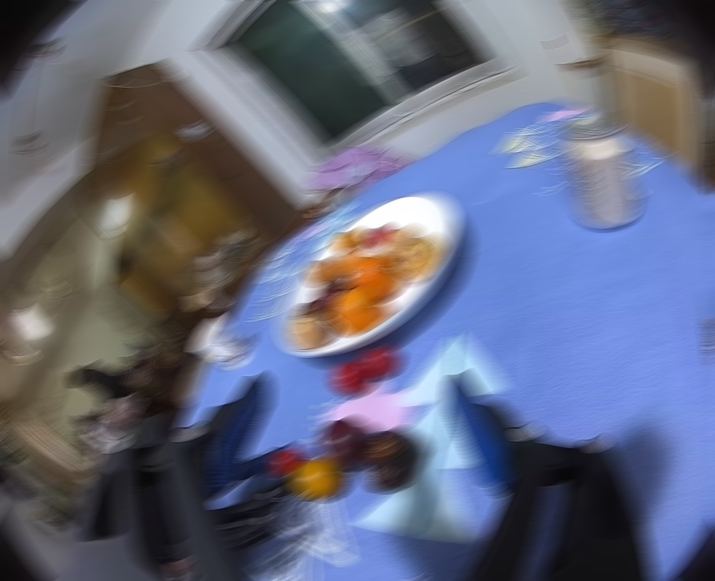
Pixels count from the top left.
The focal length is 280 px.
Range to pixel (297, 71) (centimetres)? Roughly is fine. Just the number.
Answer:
106
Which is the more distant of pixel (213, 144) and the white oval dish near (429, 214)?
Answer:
pixel (213, 144)
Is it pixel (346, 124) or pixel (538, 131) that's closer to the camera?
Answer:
pixel (538, 131)
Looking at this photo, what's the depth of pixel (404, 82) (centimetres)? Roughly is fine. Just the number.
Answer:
102
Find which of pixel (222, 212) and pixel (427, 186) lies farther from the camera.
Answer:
pixel (222, 212)
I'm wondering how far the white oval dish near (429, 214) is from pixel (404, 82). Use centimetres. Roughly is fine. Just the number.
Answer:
121
